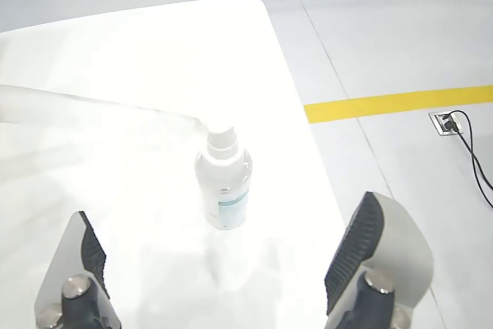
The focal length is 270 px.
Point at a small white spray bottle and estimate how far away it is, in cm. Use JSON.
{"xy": [223, 166], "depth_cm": 15.8}
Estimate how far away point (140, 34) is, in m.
0.366
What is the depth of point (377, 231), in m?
0.082
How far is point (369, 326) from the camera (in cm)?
6.6
